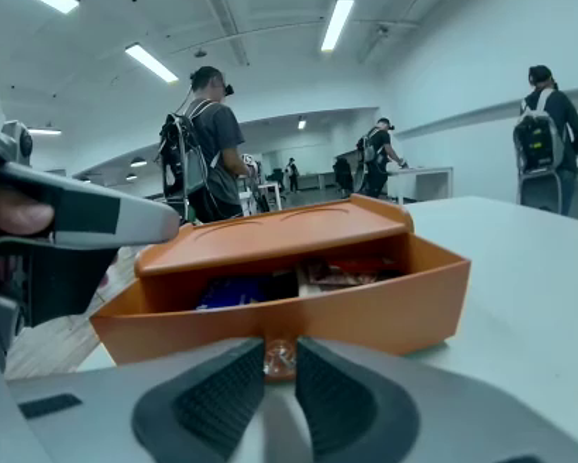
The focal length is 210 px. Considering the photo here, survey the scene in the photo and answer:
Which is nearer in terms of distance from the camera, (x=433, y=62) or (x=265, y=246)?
(x=265, y=246)

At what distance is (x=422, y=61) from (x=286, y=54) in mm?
2639

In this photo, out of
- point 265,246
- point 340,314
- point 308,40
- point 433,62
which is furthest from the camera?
point 308,40

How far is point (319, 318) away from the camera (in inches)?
4.48

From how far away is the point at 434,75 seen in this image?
2457 millimetres

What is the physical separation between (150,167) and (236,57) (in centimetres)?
339.9

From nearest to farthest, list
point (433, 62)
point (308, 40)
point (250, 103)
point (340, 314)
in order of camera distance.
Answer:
point (340, 314) → point (433, 62) → point (308, 40) → point (250, 103)

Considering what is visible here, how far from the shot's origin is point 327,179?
618.6 cm

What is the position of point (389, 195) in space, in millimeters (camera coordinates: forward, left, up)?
(4678, -2350, 835)

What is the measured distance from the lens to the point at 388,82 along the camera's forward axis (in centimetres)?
369.4

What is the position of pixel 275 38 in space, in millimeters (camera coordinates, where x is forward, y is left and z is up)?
(3118, 224, 3539)

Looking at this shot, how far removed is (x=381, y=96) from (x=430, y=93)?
156.8 cm

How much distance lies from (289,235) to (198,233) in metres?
0.13

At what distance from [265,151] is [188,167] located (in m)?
5.16

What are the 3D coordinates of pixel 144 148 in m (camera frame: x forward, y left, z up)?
(4.122, 3.299, 1.896)

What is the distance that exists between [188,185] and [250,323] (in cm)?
106.3

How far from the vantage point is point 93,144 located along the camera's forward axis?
385.2cm

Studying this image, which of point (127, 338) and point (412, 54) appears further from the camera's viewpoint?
point (412, 54)

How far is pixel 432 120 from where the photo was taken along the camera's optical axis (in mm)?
2889

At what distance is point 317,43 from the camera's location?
3324 mm

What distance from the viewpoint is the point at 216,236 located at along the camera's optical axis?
0.22 m

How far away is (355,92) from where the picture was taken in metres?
4.03
